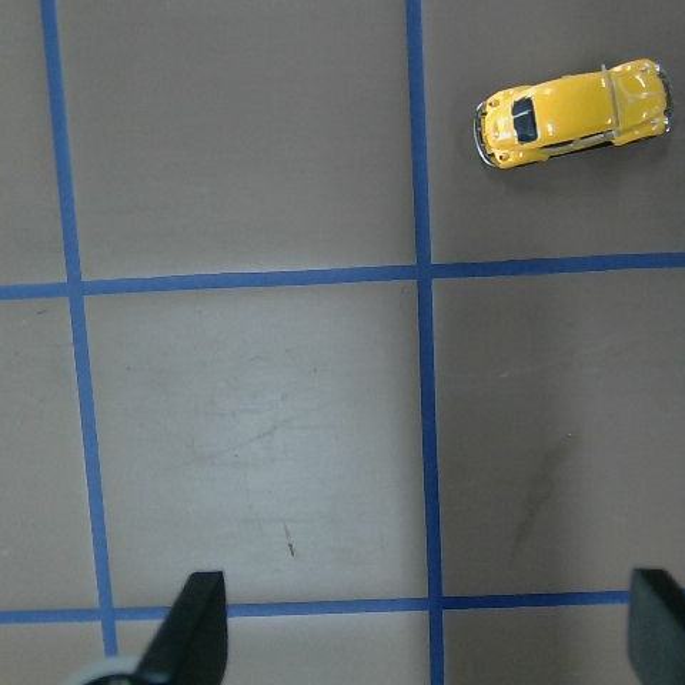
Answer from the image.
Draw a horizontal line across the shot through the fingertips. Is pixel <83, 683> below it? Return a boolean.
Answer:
True.
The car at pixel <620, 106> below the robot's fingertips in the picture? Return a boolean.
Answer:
False.
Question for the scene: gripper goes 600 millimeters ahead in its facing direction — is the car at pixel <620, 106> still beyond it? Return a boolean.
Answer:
False
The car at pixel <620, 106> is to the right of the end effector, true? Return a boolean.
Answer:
True
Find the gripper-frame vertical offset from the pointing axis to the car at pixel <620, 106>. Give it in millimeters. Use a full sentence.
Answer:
The up/down move of the end effector in its own frame that lines it up with the car at pixel <620, 106> is 177 millimeters up.
